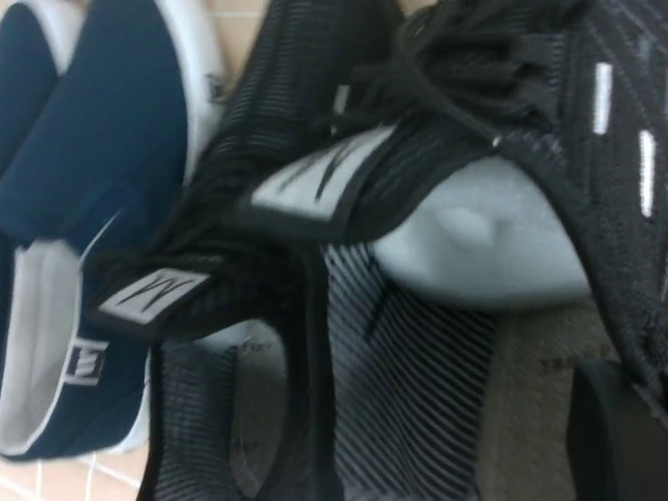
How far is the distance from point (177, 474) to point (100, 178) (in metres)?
0.148

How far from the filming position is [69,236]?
0.310 meters

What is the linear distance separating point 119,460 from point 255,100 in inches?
10.34

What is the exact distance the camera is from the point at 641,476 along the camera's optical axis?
0.077 meters

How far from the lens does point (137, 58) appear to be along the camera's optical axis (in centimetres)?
32.4

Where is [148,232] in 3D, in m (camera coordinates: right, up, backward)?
(-0.092, 0.009, -0.323)

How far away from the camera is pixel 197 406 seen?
260 mm

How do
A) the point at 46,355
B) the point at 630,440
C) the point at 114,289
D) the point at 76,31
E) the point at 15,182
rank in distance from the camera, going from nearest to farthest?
the point at 630,440
the point at 114,289
the point at 15,182
the point at 46,355
the point at 76,31

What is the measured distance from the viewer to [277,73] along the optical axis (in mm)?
275

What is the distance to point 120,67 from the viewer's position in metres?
0.324

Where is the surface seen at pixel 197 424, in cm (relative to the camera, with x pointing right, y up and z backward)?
(-5.5, -7.0, -25.8)

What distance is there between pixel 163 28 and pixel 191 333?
0.187 meters

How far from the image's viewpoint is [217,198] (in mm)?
259

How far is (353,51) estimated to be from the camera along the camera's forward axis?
10.81 inches

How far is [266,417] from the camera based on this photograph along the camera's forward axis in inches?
10.30

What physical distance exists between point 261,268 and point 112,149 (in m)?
0.131

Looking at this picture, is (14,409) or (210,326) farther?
(14,409)

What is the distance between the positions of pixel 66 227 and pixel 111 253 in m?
0.036

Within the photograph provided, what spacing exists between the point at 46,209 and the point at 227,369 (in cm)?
11.7

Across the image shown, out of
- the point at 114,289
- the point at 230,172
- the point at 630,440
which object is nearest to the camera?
the point at 630,440

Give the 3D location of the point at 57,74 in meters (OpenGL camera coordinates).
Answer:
(-0.155, 0.100, -0.372)

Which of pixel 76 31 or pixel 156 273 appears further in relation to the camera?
pixel 76 31
